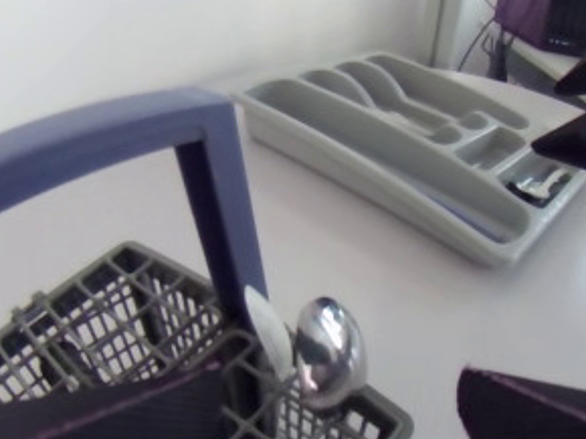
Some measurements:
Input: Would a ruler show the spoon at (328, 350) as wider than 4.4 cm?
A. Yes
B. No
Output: B.
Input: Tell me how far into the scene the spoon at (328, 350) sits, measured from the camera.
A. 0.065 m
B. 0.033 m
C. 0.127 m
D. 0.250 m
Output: C.
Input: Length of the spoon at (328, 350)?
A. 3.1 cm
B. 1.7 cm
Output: A.
